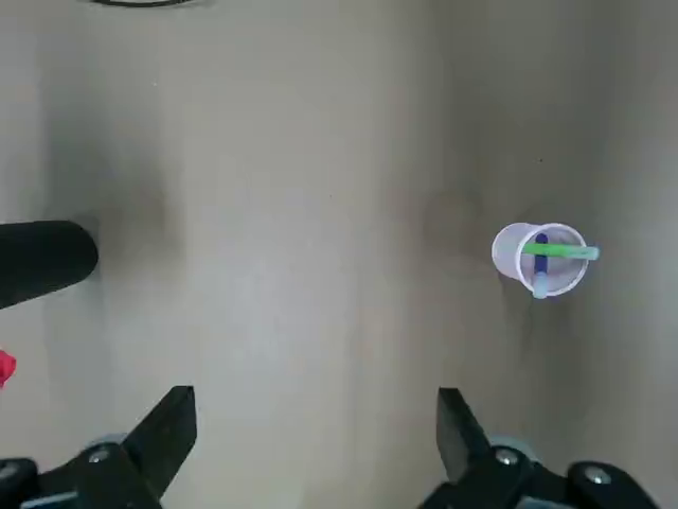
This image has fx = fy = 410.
[INFO] Wrist camera up/down from the gripper's centerline toward the pink cup at (512,252): up
[INFO] fingertip approach offset of the pink cup at (512,252) (centimetres): 38.1
[INFO] lateral correction for the pink cup at (512,252): right
